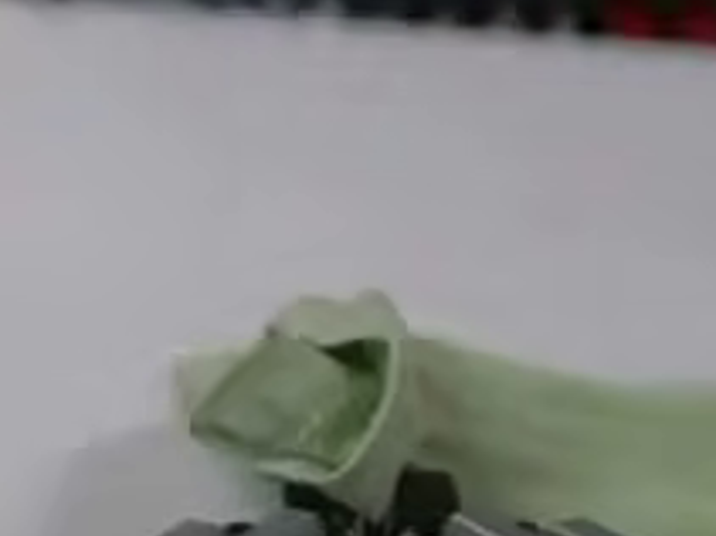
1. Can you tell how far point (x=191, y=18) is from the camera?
61.0 centimeters.
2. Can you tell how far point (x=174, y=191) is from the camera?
42.1 centimeters.
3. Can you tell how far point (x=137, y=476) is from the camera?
27.8 centimeters.
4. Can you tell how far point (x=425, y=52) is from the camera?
56.9 centimeters.
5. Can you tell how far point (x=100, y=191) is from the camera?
42.0 centimeters.
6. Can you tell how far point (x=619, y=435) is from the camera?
29.9 centimeters.
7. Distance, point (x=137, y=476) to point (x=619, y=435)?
12.5 centimeters.
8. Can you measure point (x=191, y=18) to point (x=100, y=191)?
21.9 centimeters.
